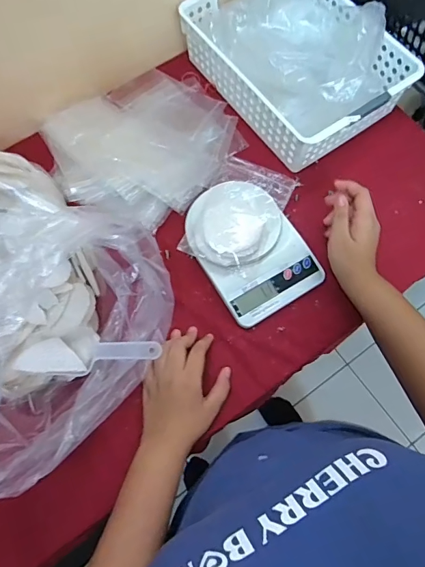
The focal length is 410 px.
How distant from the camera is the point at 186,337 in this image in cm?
49.5

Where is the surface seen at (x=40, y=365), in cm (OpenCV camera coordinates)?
(-19.0, 9.0, 44.9)

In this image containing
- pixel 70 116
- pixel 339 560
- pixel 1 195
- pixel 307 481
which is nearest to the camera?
pixel 339 560

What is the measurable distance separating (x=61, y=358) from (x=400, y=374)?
38.1cm

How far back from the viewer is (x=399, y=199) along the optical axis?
0.580 m

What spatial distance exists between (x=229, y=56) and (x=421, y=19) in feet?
0.838

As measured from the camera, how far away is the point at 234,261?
19.49 inches

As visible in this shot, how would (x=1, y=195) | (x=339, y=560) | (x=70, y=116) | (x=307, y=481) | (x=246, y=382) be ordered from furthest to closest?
(x=70, y=116)
(x=246, y=382)
(x=1, y=195)
(x=307, y=481)
(x=339, y=560)

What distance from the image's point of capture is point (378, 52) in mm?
582

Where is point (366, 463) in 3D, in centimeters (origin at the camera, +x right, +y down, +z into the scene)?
(9.9, 11.6, 26.0)

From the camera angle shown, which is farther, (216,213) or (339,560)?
(216,213)

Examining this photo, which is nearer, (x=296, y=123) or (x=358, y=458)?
(x=358, y=458)

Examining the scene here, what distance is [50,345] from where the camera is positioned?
45.9 centimetres

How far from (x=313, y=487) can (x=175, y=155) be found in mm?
440

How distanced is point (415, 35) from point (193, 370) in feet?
1.777

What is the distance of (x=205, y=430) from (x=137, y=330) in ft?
0.442

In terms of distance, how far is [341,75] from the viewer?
19.88 inches

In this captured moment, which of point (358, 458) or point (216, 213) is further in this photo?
point (216, 213)

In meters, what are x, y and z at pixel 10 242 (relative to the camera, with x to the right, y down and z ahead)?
(-0.188, -0.038, 0.378)

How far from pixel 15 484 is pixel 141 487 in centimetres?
11.8

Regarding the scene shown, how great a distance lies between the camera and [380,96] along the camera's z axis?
1.725 ft

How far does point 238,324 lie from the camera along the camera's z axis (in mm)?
505

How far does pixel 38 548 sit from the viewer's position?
0.463 meters
